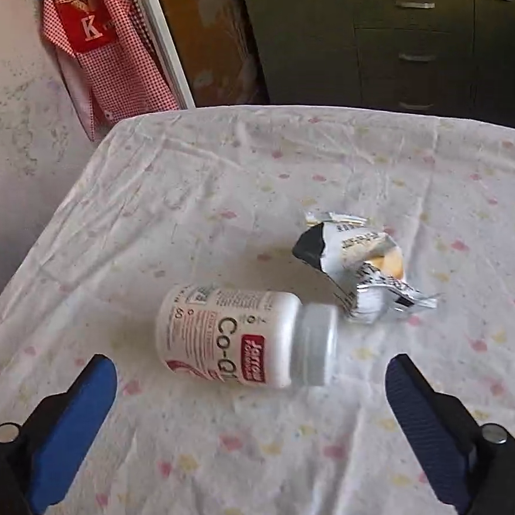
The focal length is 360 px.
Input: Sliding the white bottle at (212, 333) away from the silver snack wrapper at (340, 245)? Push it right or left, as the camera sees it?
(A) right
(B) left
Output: (B)
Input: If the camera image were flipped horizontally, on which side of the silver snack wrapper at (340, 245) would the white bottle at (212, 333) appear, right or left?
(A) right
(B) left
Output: (A)
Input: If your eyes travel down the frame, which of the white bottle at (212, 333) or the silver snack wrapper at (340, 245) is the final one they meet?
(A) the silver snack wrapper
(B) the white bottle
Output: (B)
